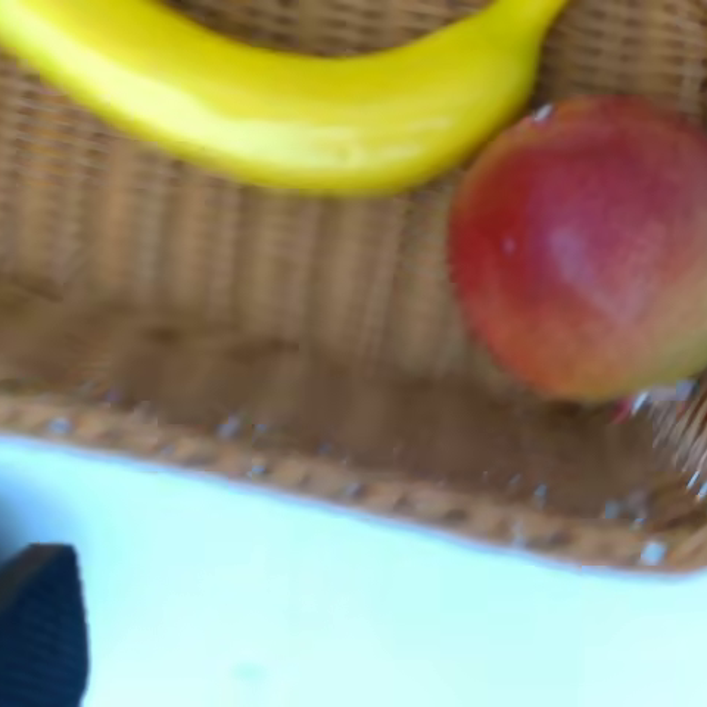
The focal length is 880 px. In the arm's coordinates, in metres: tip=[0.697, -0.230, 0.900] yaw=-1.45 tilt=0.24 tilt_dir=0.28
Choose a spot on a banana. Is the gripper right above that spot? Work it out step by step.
Banana: at (368, 124)
Spot straight below the gripper: (423, 377)
Error right in the image ≈ -0.015 m
Error up in the image ≈ 0.075 m
Image right, in the arm's axes = (cos(yaw), sin(yaw)) = (cos(-1.45), sin(-1.45)) = (0.121, -0.993)
Image up, in the arm's axes = (-sin(yaw), cos(yaw)) = (0.993, 0.121)
Move = error right × image right + error up × image up = -0.015 × (0.121, -0.993) + 0.075 × (0.993, 0.121) = (0.073, 0.024) m
Goal = tip + move = (0.697, -0.230) + (0.073, 0.024) = (0.770, -0.206) m
Length of the move = √(0.073² + 0.024²) = 0.077 m
Lined up (within 0.02 m)? 0.077 ≥ 0.02, so no
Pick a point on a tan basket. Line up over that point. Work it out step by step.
Tan basket: at (125, 301)
Spot straight below the gripper: (423, 377)
Error right in the image ≈ -0.095 m
Error up in the image ≈ 0.024 m
Image right, in the arm's axes = (cos(yaw), sin(yaw)) = (cos(-1.45), sin(-1.45)) = (0.121, -0.993)
Image up, in the arm's axes = (-sin(yaw), cos(yaw)) = (0.993, 0.121)
Move = error right × image right + error up × image up = -0.095 × (0.121, -0.993) + 0.024 × (0.993, 0.121) = (0.012, 0.097) m
Goal = tip + move = (0.697, -0.230) + (0.012, 0.097) = (0.709, -0.133) m
Length of the move = √(0.012² + 0.097²) = 0.098 m
Lined up to begin with (within 0.02 m)? 0.098 ≥ 0.02, so no
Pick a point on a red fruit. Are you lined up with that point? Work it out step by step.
Red fruit: at (607, 236)
Spot straight below the gripper: (423, 377)
Error right in the image ≈ 0.046 m
Error up in the image ≈ 0.045 m
Image right, in the arm's axes = (cos(yaw), sin(yaw)) = (cos(-1.45), sin(-1.45)) = (0.121, -0.993)
Image up, in the arm's axes = (-sin(yaw), cos(yaw)) = (0.993, 0.121)
Move = error right × image right + error up × image up = 0.046 × (0.121, -0.993) + 0.045 × (0.993, 0.121) = (0.050, -0.040) m
Goal = tip + move = (0.697, -0.230) + (0.050, -0.040) = (0.747, -0.270) m
Length of the move = √(0.050² + (-0.040)²) = 0.064 m
Lined up (within 0.02 m)? 0.064 ≥ 0.02, so no
